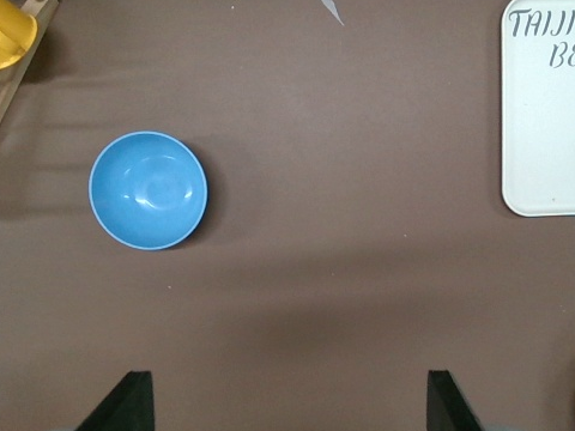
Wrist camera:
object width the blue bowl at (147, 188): 130 millimeters
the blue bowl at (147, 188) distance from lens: 560 millimeters
